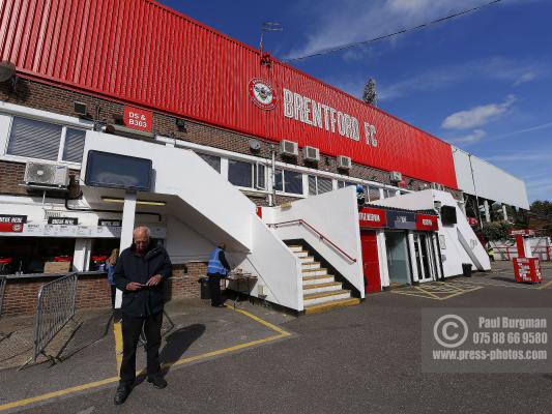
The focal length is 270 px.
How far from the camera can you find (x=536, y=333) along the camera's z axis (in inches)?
193

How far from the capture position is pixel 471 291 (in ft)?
30.4

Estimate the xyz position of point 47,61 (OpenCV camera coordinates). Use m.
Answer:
(-7.34, -4.67, 8.56)

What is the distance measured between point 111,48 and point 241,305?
10172 mm

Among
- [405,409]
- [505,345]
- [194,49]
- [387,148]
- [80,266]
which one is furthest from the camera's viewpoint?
[387,148]

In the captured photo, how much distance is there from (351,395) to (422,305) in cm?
516

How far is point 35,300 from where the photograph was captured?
270 inches

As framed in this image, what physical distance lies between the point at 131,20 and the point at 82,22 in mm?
1692

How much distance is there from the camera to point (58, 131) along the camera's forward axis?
840 cm

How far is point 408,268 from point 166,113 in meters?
11.7

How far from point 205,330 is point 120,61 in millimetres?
9925

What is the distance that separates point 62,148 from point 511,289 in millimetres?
15730

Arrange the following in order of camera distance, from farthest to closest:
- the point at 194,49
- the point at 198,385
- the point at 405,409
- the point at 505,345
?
the point at 194,49 > the point at 505,345 > the point at 198,385 > the point at 405,409

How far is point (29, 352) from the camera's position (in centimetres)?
461

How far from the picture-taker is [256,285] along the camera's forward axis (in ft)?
26.4

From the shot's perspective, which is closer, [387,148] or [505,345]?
[505,345]

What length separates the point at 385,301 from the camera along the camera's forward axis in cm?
789

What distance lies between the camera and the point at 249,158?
39.0ft

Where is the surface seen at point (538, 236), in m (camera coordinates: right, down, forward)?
(21.50, 2.41, 21.63)

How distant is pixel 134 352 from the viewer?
10.9ft

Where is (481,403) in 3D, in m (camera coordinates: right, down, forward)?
(2.25, 2.16, 2.90)

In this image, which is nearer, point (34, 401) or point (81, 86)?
point (34, 401)

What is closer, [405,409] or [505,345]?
[405,409]
